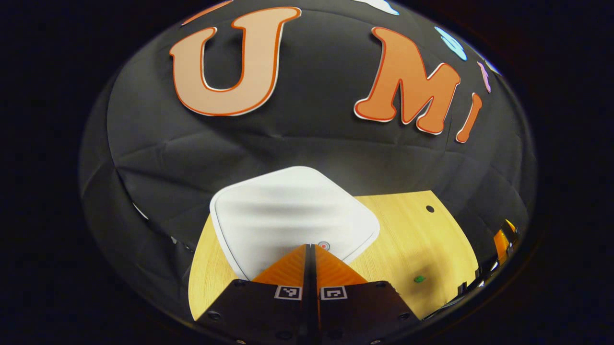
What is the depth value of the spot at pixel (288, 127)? 33.9 cm
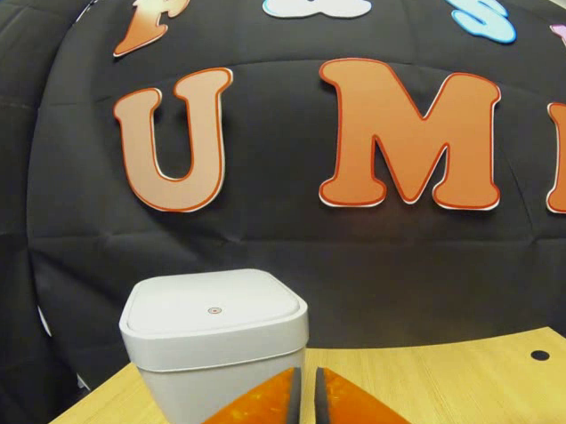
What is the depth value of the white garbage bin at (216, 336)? 25.4 cm
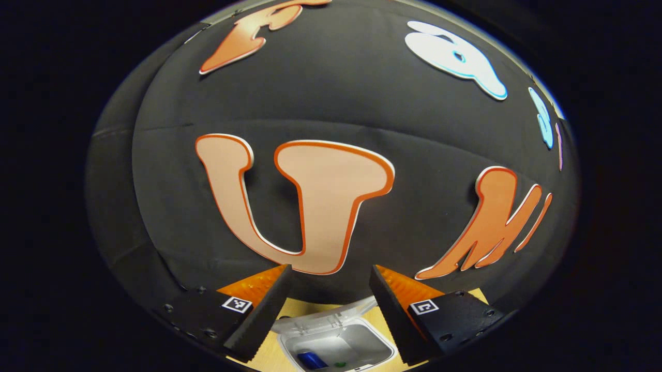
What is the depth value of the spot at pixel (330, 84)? 19.7 cm
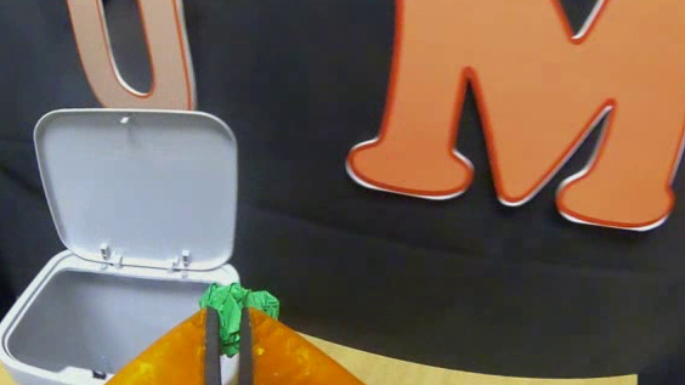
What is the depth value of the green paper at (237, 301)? 14.5 cm
